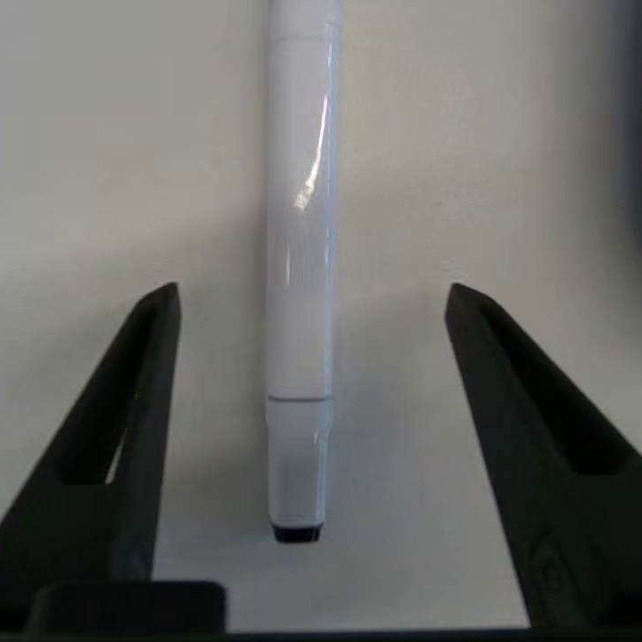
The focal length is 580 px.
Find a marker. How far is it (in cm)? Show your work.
Location: (303, 268)
Opposite edges: (266, 270), (334, 271)
Size in the image = √((334 − 266)² + (271 − 270)²) = 68 px
True size ≈ 1.7 cm
Distance = focal length × true size ÷ size in the image = 580 × 1.7 ÷ 68 = 14.5 cm
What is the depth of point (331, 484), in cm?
16.2
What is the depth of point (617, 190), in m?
0.159
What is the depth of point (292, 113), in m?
0.146
